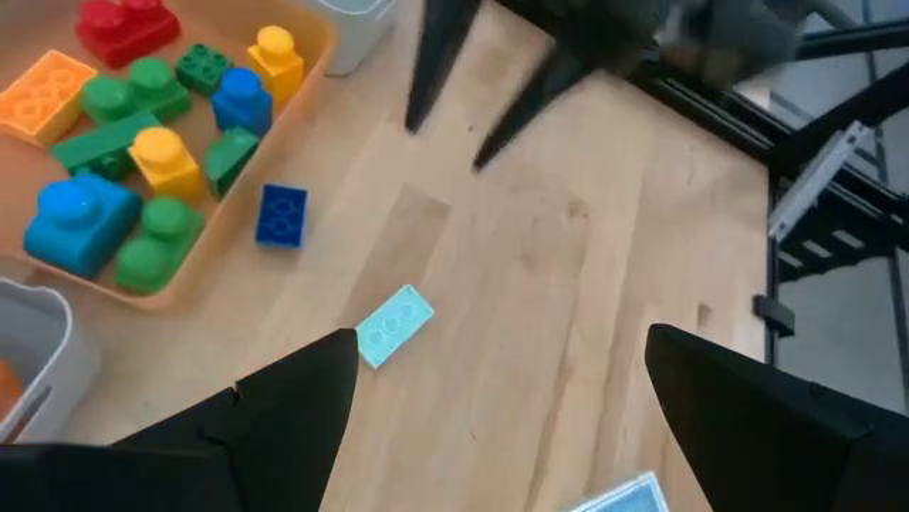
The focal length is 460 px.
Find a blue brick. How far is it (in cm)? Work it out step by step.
Pixel: (281, 215)
Opposite edges: (278, 246), (285, 187)
Size in pixels = sqrt((285 - 278)^2 + (246 - 187)^2) = 59 px
Real size: about 4.5 cm
Distance from the camera = focal length * real size / size in pixels = 460 * 4.5 / 59 = 35.1 cm
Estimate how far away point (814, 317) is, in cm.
182.8
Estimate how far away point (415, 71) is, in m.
0.180
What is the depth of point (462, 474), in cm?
34.0
